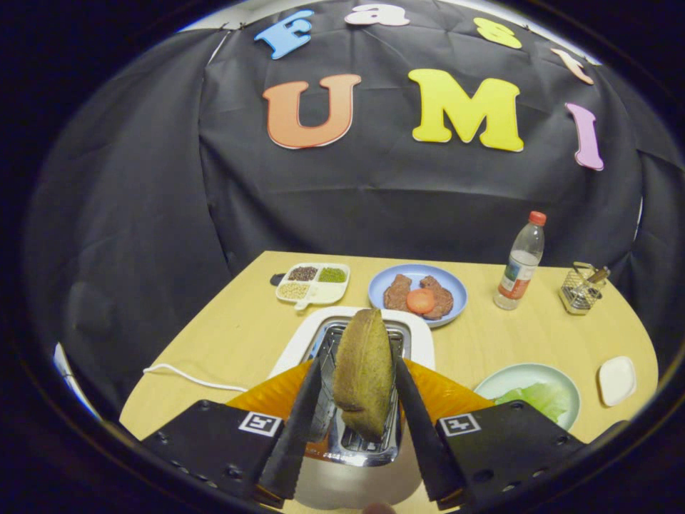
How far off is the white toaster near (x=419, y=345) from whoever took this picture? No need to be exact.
About 0.16 metres
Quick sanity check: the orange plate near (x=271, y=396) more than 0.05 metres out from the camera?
Yep
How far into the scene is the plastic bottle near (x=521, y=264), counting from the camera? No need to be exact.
About 0.33 metres
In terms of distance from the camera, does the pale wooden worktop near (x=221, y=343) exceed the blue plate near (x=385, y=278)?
Nope
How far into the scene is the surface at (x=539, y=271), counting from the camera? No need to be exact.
About 0.50 metres
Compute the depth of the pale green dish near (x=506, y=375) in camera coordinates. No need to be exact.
About 0.23 metres
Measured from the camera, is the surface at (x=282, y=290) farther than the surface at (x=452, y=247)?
Nope
